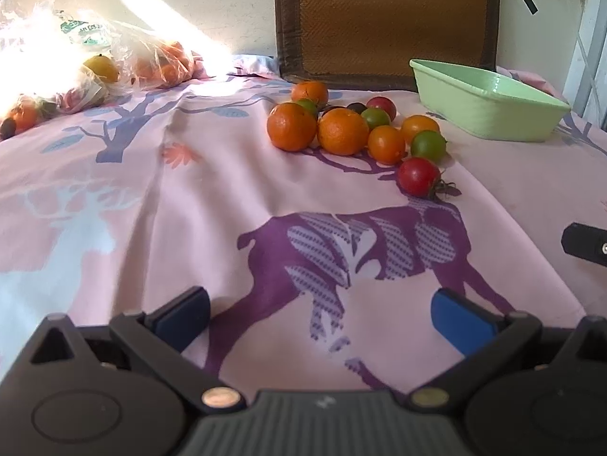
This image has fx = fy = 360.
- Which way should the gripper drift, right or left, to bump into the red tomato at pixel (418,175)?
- right
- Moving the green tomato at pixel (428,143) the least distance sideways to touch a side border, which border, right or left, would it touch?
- right
